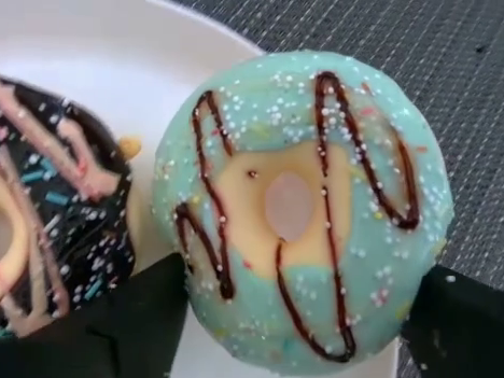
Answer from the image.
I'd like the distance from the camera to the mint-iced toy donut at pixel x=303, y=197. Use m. 0.082 m.
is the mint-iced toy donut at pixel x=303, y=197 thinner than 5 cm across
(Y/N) N.
